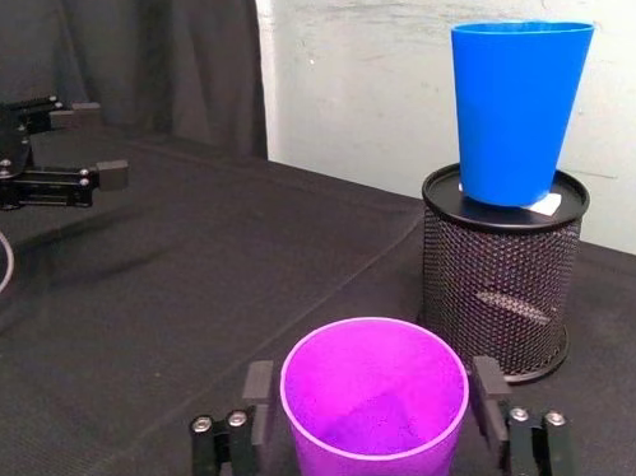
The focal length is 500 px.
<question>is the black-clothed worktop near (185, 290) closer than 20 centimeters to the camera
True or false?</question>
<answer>false</answer>
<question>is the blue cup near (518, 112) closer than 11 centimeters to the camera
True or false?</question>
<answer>false</answer>
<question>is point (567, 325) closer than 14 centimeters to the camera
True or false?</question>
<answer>false</answer>
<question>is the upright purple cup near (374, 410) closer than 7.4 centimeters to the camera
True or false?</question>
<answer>false</answer>
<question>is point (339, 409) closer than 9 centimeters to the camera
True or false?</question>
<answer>false</answer>
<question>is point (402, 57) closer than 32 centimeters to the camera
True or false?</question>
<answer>false</answer>
